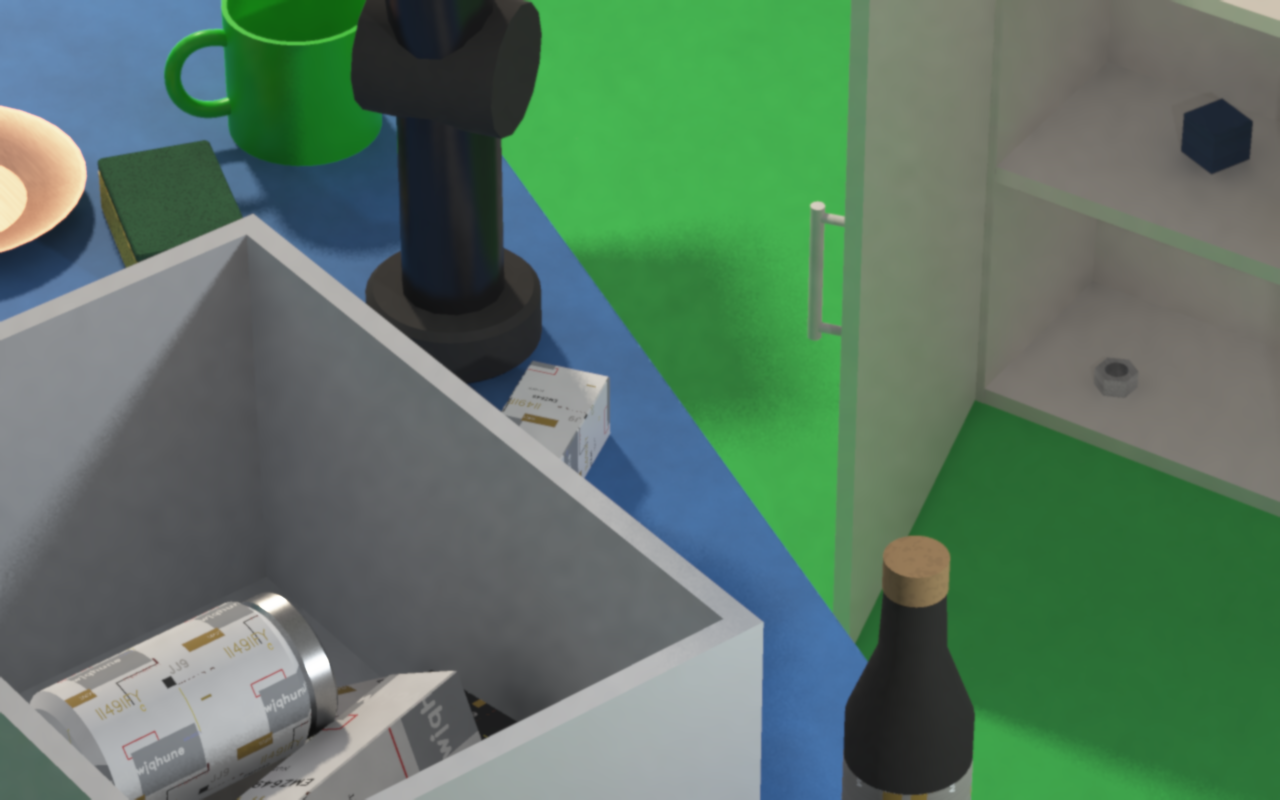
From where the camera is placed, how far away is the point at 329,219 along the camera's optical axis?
2879 mm

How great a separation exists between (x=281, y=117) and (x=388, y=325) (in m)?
0.499

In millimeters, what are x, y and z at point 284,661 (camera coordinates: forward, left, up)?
(2280, 160, -118)

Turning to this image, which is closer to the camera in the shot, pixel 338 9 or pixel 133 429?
pixel 133 429

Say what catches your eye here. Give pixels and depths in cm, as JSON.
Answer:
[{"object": "jar", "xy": [199, 701], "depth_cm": 225.7}, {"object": "mug", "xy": [283, 80], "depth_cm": 288.6}]

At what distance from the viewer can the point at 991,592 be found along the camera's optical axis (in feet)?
13.434

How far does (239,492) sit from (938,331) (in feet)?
5.230

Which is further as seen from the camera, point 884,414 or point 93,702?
point 884,414

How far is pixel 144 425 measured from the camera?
8.227ft

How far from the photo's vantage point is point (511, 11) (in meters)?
2.647

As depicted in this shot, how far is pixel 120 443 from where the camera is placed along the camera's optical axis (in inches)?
98.55

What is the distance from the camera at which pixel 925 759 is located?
2.303 metres

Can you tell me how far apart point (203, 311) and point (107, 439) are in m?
0.079

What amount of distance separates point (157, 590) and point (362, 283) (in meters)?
0.318

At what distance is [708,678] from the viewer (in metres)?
2.245

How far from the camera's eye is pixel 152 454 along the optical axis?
252.1cm

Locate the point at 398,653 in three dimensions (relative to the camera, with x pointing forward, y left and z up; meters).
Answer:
(2.528, 0.121, -0.127)

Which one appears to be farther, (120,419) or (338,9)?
(338,9)
